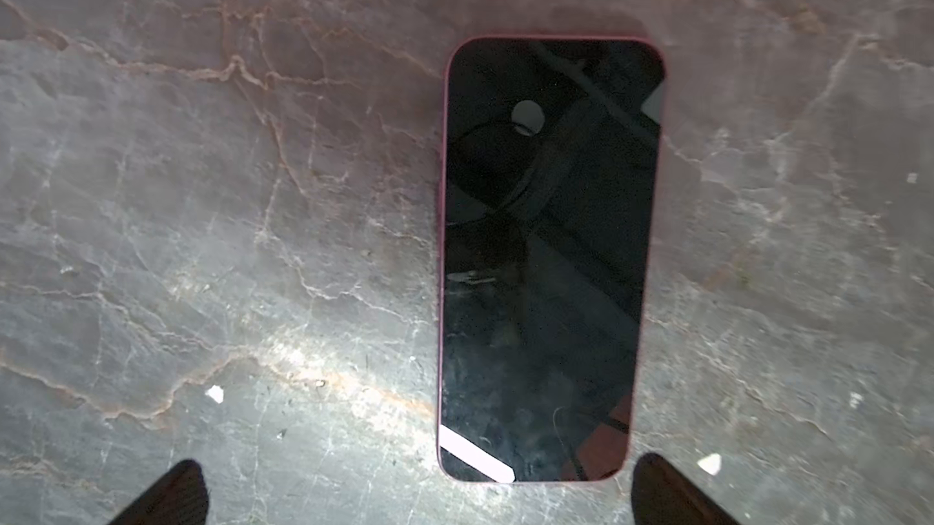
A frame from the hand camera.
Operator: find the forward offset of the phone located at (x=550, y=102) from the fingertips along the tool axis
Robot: 7.8 centimeters
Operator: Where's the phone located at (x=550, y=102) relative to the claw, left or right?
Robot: Right
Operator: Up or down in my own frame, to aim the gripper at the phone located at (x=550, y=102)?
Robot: Up
